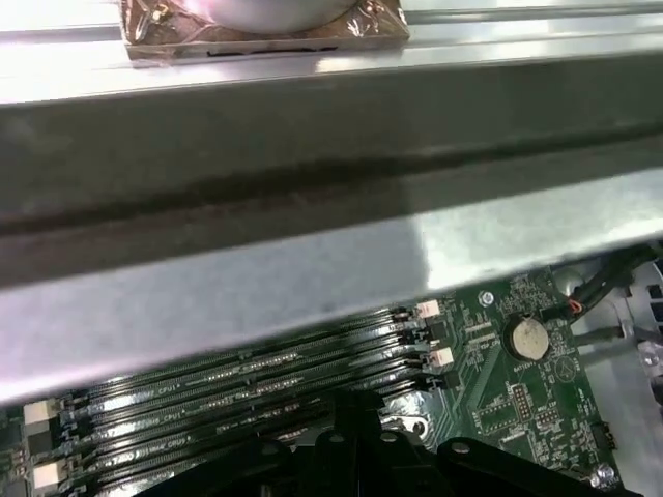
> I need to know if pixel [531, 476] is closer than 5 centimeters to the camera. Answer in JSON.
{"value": false}
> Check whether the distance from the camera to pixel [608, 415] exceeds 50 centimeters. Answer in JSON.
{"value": false}
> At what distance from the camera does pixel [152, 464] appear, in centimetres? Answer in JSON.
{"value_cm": 15.2}
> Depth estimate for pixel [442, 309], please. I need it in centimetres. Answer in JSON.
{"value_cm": 19.5}
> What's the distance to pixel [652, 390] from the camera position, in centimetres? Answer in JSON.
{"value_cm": 22.8}
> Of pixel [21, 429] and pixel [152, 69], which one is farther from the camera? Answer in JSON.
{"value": "pixel [152, 69]"}
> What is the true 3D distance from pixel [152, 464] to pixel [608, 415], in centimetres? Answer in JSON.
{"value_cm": 22.7}
